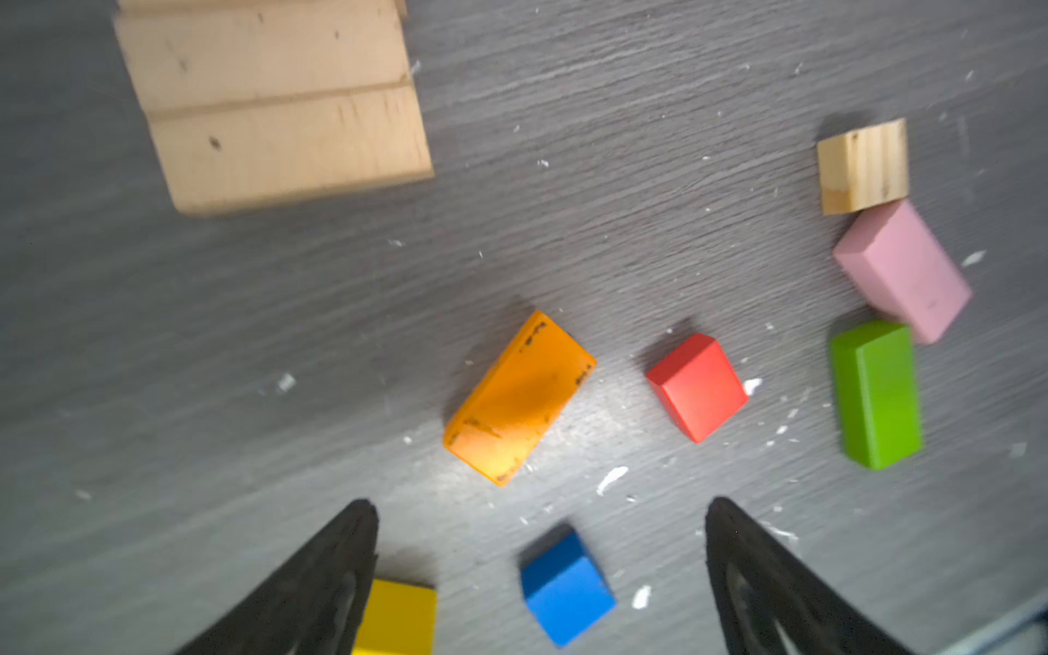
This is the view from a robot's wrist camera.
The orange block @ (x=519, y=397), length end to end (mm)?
57 millimeters
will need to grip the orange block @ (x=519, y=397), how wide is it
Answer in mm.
30 millimeters
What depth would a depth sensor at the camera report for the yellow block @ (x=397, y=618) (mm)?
131 millimeters
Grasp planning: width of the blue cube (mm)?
31 millimeters
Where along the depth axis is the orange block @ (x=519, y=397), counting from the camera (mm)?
135 millimeters
